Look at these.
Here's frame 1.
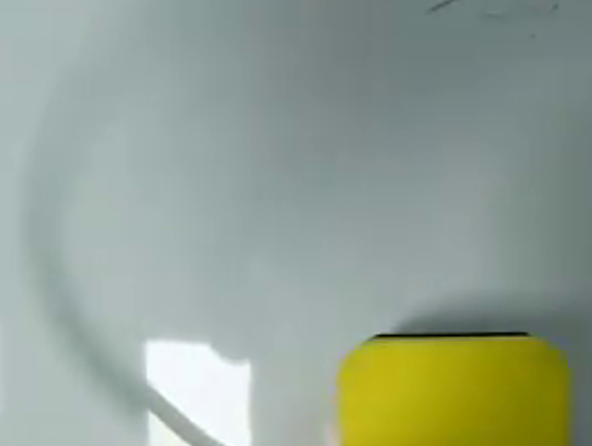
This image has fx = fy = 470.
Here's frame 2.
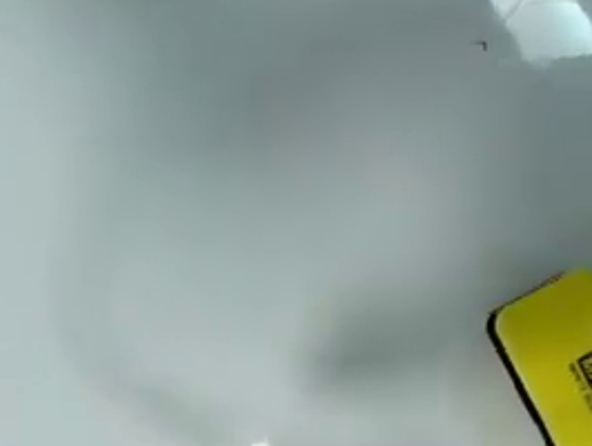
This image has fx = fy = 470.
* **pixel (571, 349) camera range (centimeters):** 15.3
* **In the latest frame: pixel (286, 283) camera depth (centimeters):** 20.5
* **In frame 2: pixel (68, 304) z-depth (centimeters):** 22.5
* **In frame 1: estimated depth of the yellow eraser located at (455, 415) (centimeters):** 8.5
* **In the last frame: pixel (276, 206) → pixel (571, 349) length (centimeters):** 14.1
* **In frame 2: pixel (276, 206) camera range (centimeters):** 21.6
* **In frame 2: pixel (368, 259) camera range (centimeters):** 20.1
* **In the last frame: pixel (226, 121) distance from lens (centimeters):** 23.3
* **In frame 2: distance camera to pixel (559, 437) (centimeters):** 14.6
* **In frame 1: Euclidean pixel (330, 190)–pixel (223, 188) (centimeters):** 3.5
